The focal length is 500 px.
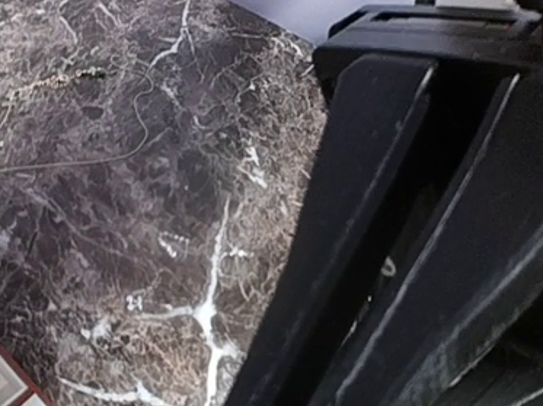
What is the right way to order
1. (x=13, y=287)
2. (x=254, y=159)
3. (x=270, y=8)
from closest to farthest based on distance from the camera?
(x=13, y=287) → (x=254, y=159) → (x=270, y=8)

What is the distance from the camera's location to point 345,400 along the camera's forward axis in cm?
5.9

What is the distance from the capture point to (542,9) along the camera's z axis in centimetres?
7.9

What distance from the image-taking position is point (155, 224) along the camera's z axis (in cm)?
32.6

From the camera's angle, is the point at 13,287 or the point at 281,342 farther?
the point at 13,287

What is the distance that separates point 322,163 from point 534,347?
0.054 m

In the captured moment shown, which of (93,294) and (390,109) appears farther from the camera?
(93,294)

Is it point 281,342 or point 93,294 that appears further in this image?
point 93,294

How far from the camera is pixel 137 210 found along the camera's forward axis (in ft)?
1.072

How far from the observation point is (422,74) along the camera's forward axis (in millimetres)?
78

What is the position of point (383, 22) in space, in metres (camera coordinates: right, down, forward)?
(0.024, -0.040, 0.103)

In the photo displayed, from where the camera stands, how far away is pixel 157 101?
0.404 m

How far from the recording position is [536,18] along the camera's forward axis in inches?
3.35

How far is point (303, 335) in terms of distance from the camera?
0.067 metres

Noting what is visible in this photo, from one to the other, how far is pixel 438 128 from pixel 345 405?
0.150 ft

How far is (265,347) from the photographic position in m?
0.070

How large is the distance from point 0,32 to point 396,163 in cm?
41.1

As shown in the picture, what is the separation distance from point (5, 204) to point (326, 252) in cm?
27.2

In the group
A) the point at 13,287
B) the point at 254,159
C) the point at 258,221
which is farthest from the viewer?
the point at 254,159

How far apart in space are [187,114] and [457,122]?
1.146ft

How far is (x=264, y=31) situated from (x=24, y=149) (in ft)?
1.115

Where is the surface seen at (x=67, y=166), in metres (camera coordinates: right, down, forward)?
(-0.138, -0.027, 0.320)

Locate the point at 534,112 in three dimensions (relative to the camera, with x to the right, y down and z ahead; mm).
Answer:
(37, -13, 63)
